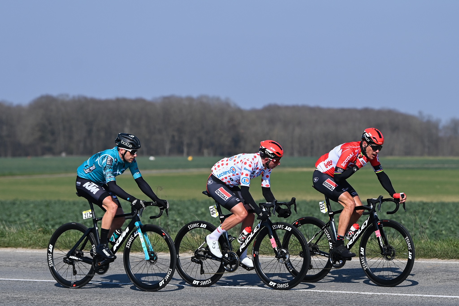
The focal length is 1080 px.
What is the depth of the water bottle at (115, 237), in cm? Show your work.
Opposite edges: (121, 228), (110, 243)
True size: about 23.8 cm
Size in pixels = sqrt((121 - 110)^2 + (243 - 228)^2) = 19 px
Depth = focal length * true size / size in pixels = 1080 * 23.8 / 19 = 1352.8 cm
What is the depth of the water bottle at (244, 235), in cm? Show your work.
Opposite edges: (250, 226), (238, 242)
True size: about 25.8 cm
Size in pixels = sqrt((250 - 238)^2 + (242 - 226)^2) = 20 px
Depth = focal length * true size / size in pixels = 1080 * 25.8 / 20 = 1393.2 cm
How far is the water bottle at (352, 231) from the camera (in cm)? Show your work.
Opposite edges: (358, 223), (346, 238)
True size: about 24.8 cm
Size in pixels = sqrt((358 - 346)^2 + (238 - 223)^2) = 19 px
Depth = focal length * true size / size in pixels = 1080 * 24.8 / 19 = 1409.7 cm
